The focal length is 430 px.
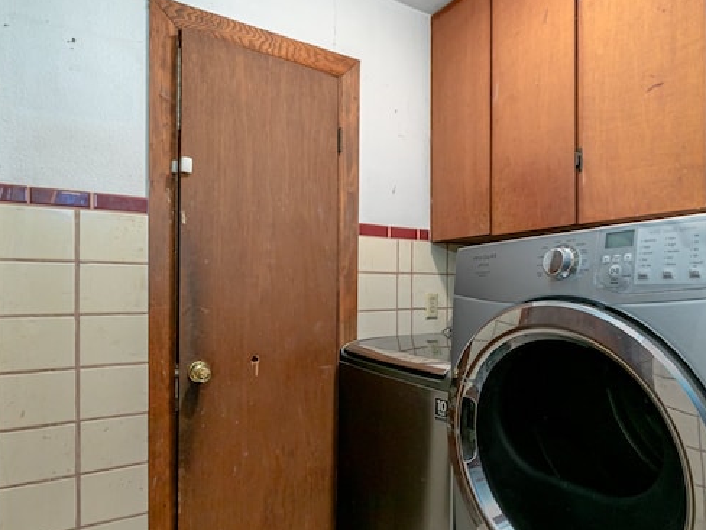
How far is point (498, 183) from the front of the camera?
5.15 feet

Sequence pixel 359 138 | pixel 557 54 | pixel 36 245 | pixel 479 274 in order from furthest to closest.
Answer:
1. pixel 359 138
2. pixel 557 54
3. pixel 36 245
4. pixel 479 274

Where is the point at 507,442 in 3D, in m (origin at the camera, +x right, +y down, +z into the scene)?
(0.35, 0.40, 0.93)

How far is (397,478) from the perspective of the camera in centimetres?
119

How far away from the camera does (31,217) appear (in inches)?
45.3

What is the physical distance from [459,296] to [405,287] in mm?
785

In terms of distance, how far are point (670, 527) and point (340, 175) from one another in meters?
1.34

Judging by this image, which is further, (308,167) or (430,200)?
(430,200)

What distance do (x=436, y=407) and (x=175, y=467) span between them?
82 cm

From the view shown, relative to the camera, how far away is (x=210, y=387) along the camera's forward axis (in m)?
1.32

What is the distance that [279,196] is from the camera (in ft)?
4.85

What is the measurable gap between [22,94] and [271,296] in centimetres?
84

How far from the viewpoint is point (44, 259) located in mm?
1157

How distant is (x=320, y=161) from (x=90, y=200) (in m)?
0.73

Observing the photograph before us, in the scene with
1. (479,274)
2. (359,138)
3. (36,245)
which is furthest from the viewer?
(359,138)

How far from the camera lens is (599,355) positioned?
83 cm

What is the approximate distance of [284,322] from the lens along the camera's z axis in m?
1.46

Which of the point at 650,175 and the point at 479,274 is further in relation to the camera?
the point at 650,175

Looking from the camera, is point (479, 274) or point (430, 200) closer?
point (479, 274)

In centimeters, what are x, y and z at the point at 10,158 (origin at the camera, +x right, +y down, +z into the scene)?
(-88, -27, 114)

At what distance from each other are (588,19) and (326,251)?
1.08m

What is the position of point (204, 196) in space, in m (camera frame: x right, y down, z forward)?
(-0.45, -0.21, 1.35)

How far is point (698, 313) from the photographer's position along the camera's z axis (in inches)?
23.7
